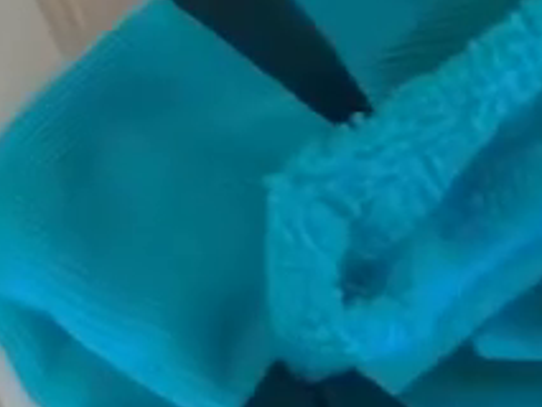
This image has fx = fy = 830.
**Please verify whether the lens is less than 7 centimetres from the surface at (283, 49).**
no

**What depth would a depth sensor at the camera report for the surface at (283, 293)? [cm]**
roughly 10.1 centimetres

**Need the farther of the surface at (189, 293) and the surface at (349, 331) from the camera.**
the surface at (189, 293)

